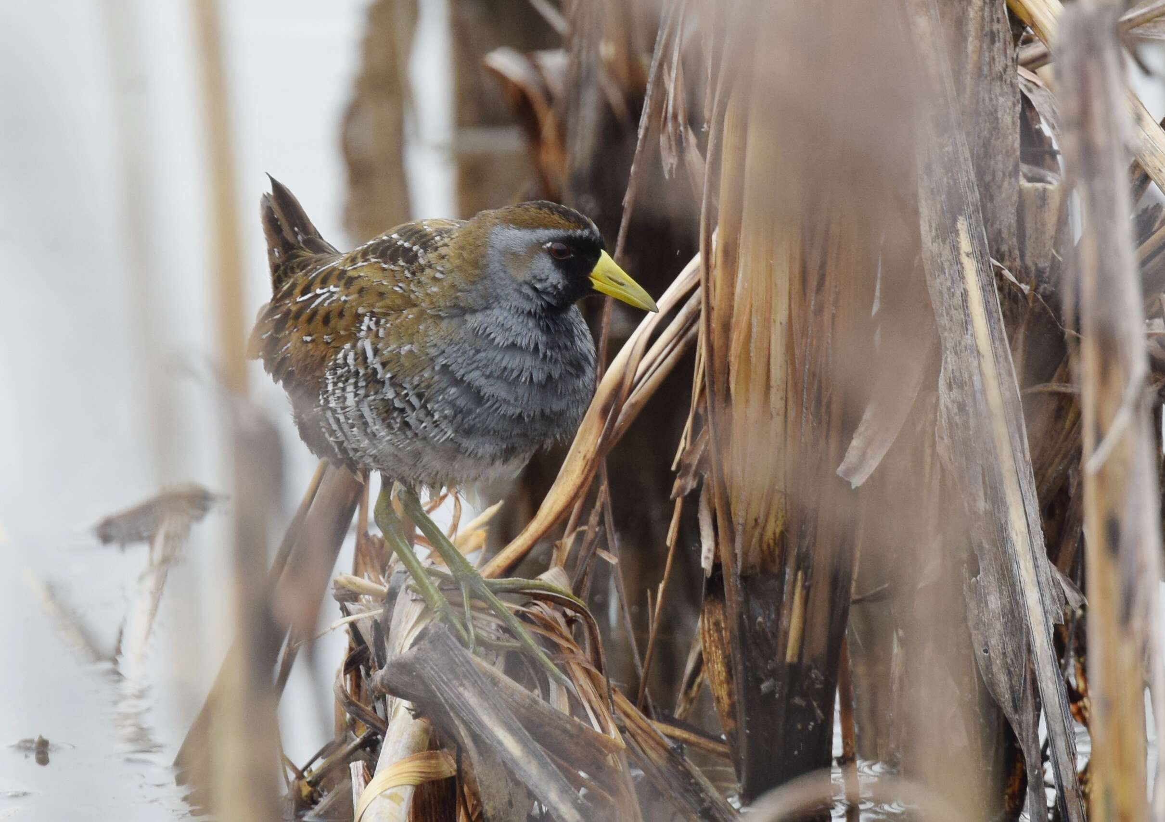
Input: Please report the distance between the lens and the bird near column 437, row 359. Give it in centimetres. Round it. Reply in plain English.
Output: The bird near column 437, row 359 has a depth from the camera of 58 centimetres.
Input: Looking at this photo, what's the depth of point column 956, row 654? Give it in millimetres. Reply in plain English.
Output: Point column 956, row 654 has a depth from the camera of 552 millimetres.
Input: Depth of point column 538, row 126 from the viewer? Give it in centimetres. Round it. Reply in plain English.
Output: The camera is separated from point column 538, row 126 by 83 centimetres.
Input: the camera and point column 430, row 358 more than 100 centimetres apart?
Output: no
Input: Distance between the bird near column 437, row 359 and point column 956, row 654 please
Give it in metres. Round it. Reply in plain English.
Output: The direct distance between the bird near column 437, row 359 and point column 956, row 654 works out to 0.18 metres.
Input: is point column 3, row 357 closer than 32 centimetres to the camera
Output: no
